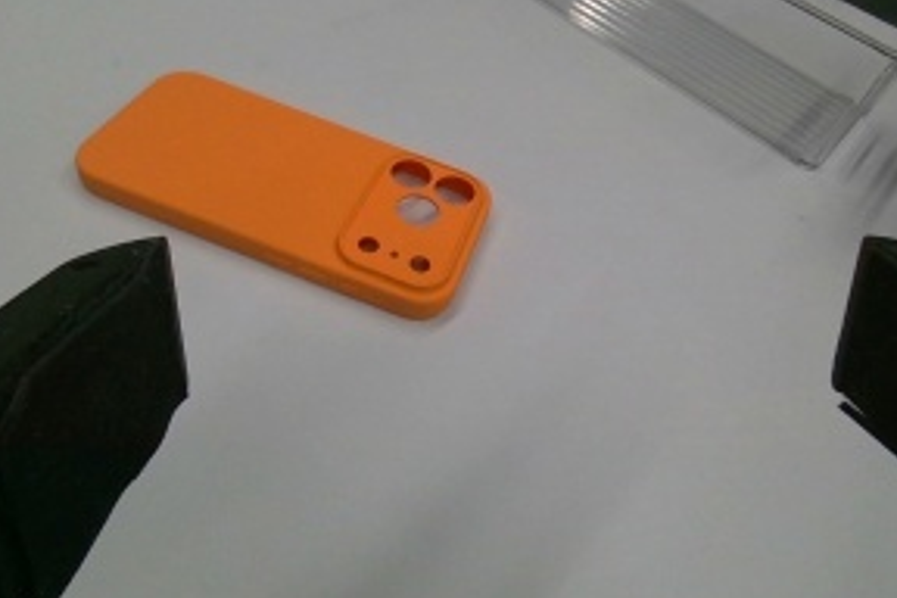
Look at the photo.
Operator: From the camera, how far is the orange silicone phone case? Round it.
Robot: around 26 centimeters
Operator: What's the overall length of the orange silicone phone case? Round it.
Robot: around 15 centimeters
